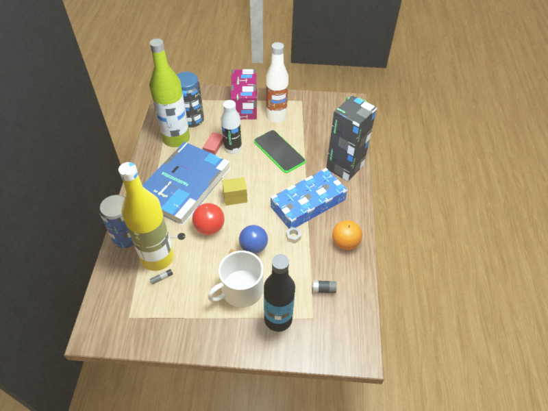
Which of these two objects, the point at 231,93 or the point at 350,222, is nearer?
the point at 350,222

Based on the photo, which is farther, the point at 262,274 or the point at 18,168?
the point at 18,168

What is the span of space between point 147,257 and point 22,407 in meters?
0.864

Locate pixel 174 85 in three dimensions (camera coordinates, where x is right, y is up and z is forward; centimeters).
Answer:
(-24.1, 28.9, 118.8)

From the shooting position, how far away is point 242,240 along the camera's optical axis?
1088 mm

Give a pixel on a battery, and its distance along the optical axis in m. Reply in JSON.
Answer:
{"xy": [324, 286], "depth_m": 1.052}

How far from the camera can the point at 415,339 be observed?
1.671 meters

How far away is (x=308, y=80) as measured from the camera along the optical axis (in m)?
2.505

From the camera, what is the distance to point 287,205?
116.1cm

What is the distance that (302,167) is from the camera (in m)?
1.292

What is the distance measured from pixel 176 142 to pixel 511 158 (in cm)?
158.1

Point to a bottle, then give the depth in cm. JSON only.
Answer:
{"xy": [168, 98], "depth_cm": 119.9}

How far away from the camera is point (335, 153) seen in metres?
1.225

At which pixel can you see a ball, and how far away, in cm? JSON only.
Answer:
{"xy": [253, 239], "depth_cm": 107.9}

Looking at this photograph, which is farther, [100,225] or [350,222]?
[100,225]

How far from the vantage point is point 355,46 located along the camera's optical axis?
2.480 metres

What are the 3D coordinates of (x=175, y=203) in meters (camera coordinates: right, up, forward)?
(-0.238, 0.006, 1.181)

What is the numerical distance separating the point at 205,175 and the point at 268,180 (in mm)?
161

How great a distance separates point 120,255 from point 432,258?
121.3cm

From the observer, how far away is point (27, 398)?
49.87 inches

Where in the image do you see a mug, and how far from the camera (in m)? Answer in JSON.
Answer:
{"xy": [240, 276], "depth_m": 1.088}
